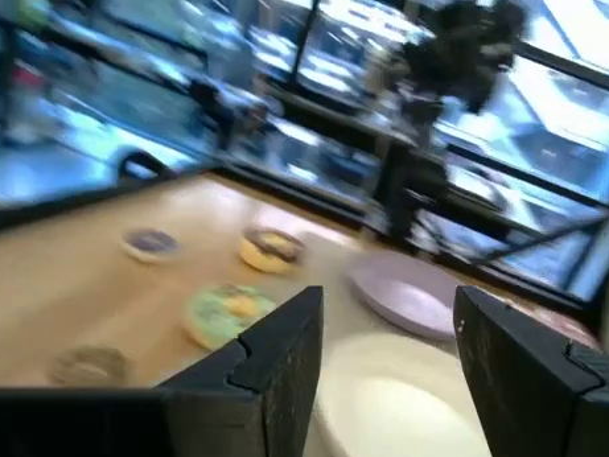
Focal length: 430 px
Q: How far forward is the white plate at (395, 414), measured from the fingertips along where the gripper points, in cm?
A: approximately 19.2 centimeters
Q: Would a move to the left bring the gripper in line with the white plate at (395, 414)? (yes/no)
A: no
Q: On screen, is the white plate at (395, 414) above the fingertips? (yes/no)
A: no
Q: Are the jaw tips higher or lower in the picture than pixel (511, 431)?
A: higher
